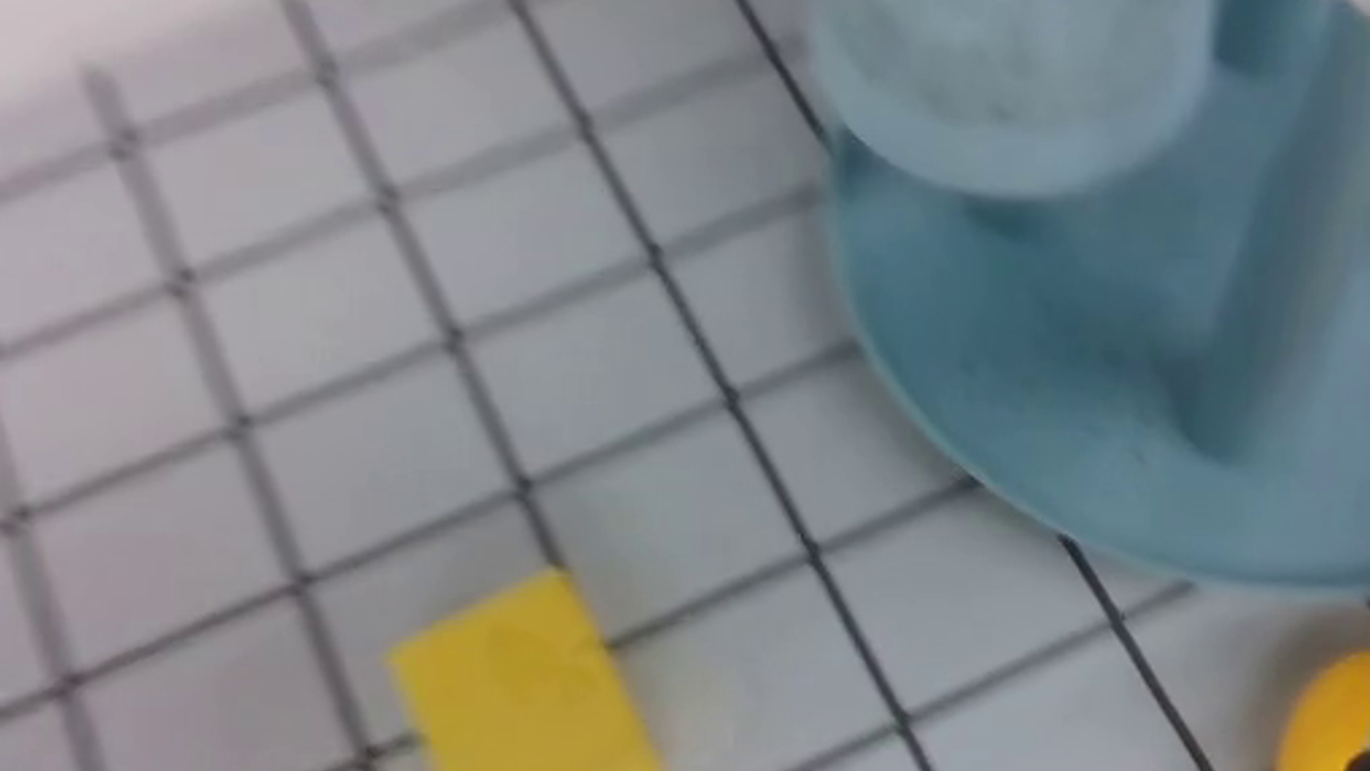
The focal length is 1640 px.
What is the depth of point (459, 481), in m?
0.352
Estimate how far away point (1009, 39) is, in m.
0.277
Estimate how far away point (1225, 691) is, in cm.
32.7
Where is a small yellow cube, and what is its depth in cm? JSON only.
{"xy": [527, 715], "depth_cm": 28.8}
